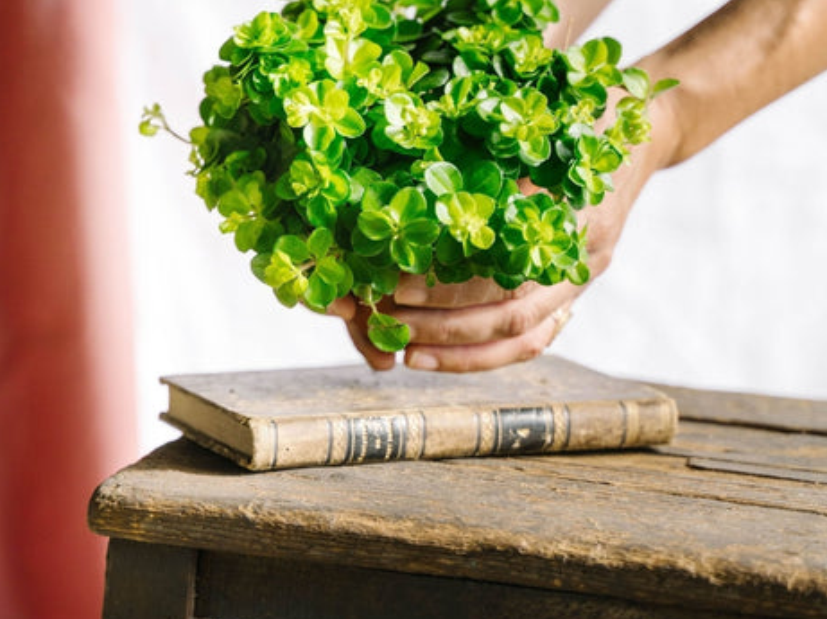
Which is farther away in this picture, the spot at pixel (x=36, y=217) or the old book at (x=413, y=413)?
the spot at pixel (x=36, y=217)

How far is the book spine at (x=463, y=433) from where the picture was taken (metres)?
about 0.960 metres

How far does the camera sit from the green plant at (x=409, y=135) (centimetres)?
about 88.9 centimetres

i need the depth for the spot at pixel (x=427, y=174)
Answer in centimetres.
about 87.8 centimetres

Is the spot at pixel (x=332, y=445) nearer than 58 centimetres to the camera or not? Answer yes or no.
no

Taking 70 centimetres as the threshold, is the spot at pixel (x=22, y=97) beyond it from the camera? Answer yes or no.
yes

